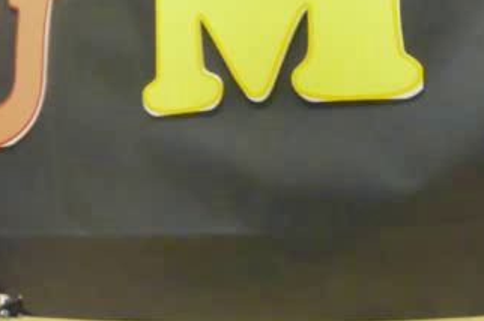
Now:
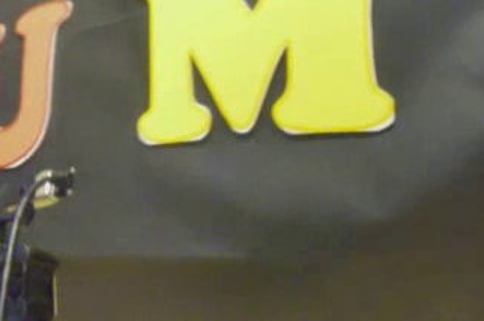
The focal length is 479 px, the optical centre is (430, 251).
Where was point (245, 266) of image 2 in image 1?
[262, 242]
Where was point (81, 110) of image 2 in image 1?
[80, 82]
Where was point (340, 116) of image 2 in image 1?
[365, 82]
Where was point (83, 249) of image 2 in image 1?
[84, 229]
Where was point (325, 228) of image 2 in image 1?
[348, 202]
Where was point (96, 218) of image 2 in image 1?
[98, 195]
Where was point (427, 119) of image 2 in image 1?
[458, 86]
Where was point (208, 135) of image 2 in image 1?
[220, 104]
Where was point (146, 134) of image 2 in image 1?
[152, 104]
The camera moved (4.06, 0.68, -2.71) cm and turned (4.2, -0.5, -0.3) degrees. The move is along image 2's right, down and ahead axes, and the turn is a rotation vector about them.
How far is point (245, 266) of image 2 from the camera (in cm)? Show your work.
Match in image 1: (262, 242)
Lens distortion: too large to triangulate
Depth ≈ 62.3 cm
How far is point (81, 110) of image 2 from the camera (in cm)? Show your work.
Match in image 1: (80, 82)
Lens distortion: too large to triangulate
Depth ≈ 51.9 cm
